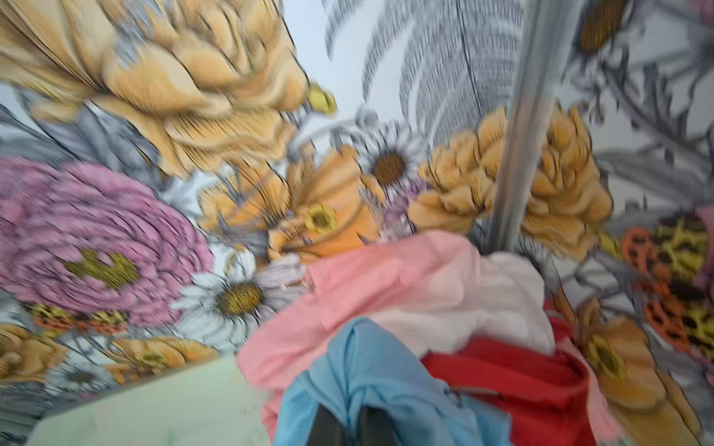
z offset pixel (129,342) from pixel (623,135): 11.0 in
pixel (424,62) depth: 12.8 in
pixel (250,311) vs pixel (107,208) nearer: pixel (107,208)
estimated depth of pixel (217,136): 13.1 in
